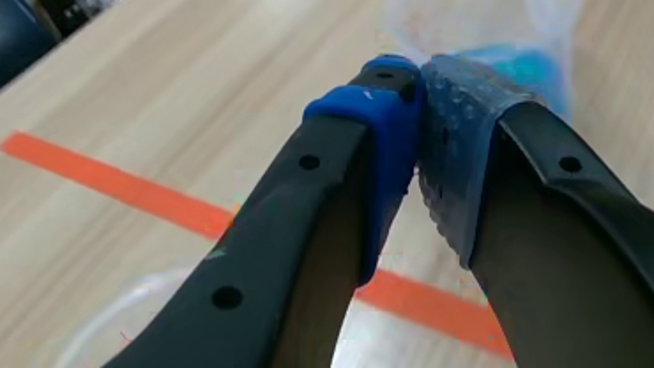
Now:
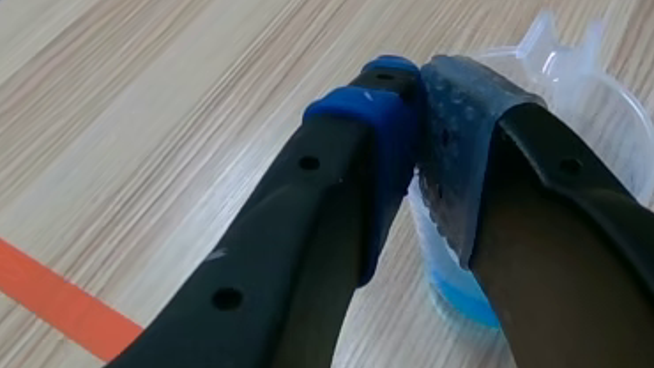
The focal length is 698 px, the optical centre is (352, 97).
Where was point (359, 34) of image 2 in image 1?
[380, 7]
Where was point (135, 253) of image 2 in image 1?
[205, 161]
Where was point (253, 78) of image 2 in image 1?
[296, 45]
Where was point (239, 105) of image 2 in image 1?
[285, 62]
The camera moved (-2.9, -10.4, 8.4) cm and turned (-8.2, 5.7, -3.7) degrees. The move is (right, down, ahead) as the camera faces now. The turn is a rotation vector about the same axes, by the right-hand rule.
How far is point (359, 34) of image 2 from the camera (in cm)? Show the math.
In image 1: (380, 7)
Lens distortion: small
Corrected for the turn = (380, 7) rotated by (8.2, -5.7, 3.7) degrees = (319, -97)
Disparity in y = -97 - 34 = -131 px
Pixels from centre = -97 - 97 = -194 px
Depth = (focal length * move down - pixels from centre * move ahead) / disparity = (698 * (-10.4) - (-194) * 8.4) / (-131) = (-7259.2 - (-1629.6)) / (-131) = -5629.6 / (-131) = 43.0 cm
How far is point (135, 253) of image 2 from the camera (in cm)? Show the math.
In image 1: (205, 161)
Lens distortion: small
Corrected for the turn = (205, 161) rotated by (8.2, -5.7, 3.7) degrees = (130, 49)
Disparity in y = 49 - 253 = -204 px
Pixels from centre = 49 - 97 = -48 px
Depth = (focal length * move down - pixels from centre * move ahead) / disparity = (698 * (-10.4) - (-48) * 8.4) / (-204) = (-7259.2 - (-403.2)) / (-204) = -6856 / (-204) = 33.6 cm
